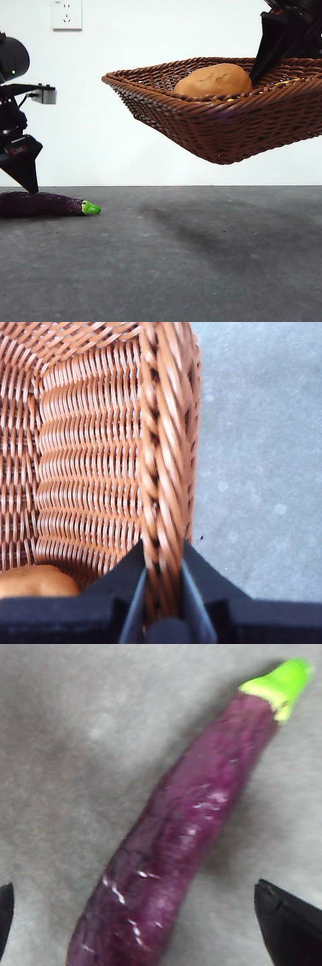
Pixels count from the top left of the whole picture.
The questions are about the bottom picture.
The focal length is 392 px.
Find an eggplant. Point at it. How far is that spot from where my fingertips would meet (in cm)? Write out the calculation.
Where the fingertips would meet: pixel (135, 894), depth: about 13.3 cm
Eggplant: pixel (177, 844), depth: about 16.2 cm
Forward = object depth - fingertip depth = 16.2 - 13.3 = 2.9 cm
Right of the fingertips: about 1.8 cm
Down from the fingertips: about -1.5 cm
Straight-line distance = sqrt(forward^2 + right^2 + down^2) = sqrt(2.9^2 + 1.8^2 + (-1.5)^2) = 3.7 cm
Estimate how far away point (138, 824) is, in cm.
17.3
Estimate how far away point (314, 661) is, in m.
0.184
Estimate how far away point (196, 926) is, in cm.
19.1
